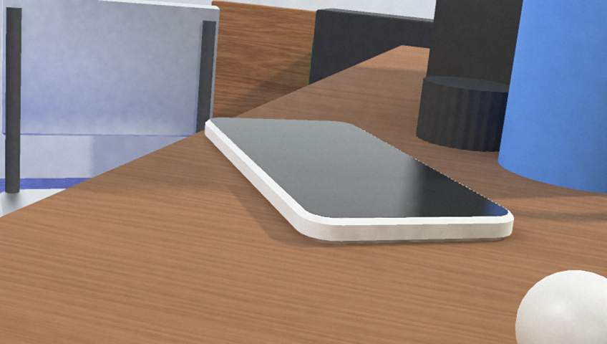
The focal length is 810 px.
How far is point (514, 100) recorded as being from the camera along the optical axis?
0.366 m

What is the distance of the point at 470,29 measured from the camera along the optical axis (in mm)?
503

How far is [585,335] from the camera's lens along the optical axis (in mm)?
157

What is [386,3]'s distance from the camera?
3.752 meters

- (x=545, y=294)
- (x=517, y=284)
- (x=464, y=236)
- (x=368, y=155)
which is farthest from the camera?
(x=368, y=155)

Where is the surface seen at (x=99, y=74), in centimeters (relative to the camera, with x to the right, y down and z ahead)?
(-40.7, -19.5, 161.4)

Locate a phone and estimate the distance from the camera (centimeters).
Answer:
(353, 184), 28.5 centimeters

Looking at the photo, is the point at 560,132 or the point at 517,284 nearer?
the point at 517,284

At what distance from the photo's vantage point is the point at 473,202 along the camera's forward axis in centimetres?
27.7

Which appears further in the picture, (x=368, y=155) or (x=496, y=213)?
(x=368, y=155)

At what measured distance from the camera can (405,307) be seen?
20.3 centimetres

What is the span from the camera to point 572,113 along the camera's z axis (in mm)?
340

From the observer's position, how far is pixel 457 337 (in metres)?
0.189

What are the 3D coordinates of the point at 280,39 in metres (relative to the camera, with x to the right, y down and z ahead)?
(-0.080, -0.452, 2.773)

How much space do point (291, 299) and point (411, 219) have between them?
0.211ft

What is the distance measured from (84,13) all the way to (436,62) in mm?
1186

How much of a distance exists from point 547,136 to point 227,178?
0.141 m
